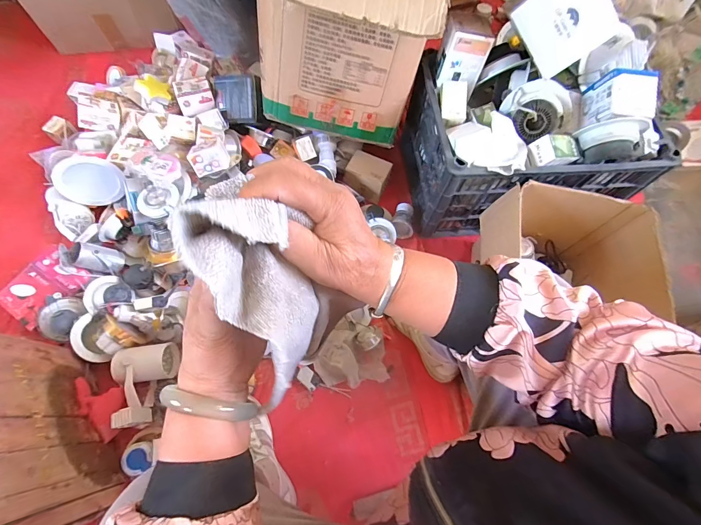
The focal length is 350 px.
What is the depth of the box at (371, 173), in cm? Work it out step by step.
Opposite edges: (383, 159), (366, 200)
Physical size: about 11.7 cm
Size in pixels = sqrt((383 - 366)^2 + (200 - 159)^2) = 44 px
Distance = focal length * physical size / size in pixels = 350 * 11.7 / 44 = 93.1 cm
